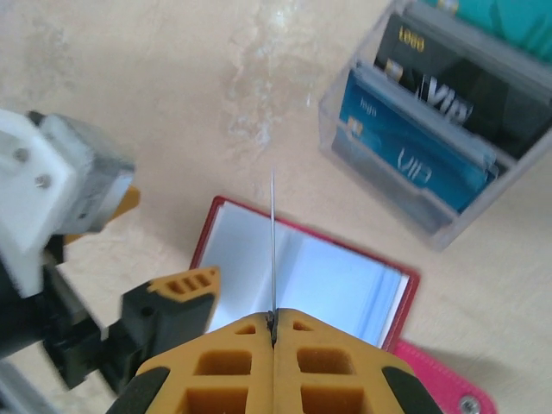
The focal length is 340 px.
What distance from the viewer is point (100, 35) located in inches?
14.56

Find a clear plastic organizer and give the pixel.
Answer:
(388, 194)

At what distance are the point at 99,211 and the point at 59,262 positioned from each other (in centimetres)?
6.2

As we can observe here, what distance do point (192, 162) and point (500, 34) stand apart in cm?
22.6

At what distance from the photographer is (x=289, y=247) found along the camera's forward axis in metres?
0.242

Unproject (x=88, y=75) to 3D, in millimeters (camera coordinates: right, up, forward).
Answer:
(-204, 142, 370)

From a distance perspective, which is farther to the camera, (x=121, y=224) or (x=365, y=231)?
(x=121, y=224)

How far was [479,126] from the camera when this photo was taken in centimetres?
16.3

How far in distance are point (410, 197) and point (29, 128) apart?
0.186 m

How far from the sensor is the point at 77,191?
137 millimetres

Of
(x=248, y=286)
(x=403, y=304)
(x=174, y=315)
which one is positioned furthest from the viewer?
(x=248, y=286)

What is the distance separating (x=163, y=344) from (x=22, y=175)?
10.3 centimetres

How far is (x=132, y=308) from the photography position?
16.2cm

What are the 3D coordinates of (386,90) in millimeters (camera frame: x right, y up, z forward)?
(60, 61, 179)

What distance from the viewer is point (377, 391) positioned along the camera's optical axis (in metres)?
0.057

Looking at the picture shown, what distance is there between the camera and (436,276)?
203 millimetres

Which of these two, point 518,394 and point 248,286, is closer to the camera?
point 518,394

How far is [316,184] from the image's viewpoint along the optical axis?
0.242 meters
